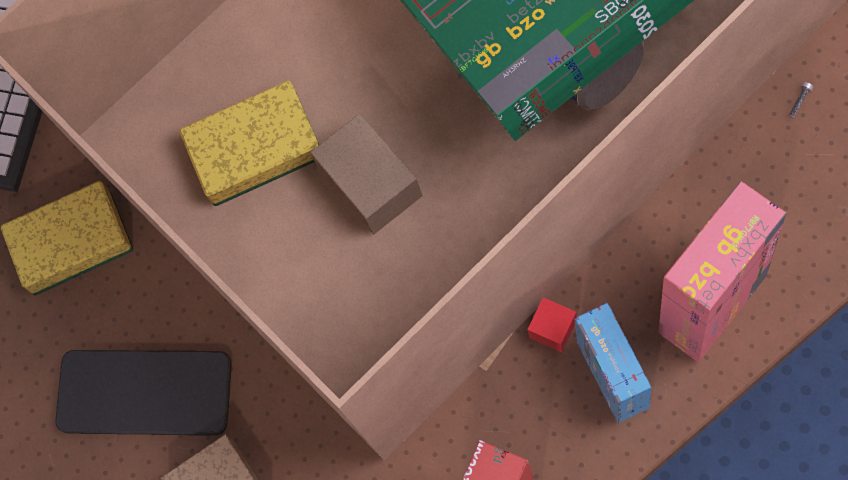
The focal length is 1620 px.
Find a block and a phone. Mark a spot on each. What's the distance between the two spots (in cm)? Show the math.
Block: pixel (552, 324), depth ≈ 128.6 cm
Phone: pixel (144, 392), depth ≈ 133.1 cm
Gap in the image plane ≈ 33.8 cm
Depth gap = 133.1 - 128.6 = 4.5 cm
Straight-line distance = sqrt(gap in the image plane^2 + depth gap^2) = sqrt(33.8^2 + 4.5^2) = 34.1 cm
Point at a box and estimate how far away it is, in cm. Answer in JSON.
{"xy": [719, 271], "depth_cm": 113.8}
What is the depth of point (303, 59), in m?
1.407
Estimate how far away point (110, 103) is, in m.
1.410
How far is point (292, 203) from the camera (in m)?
1.369
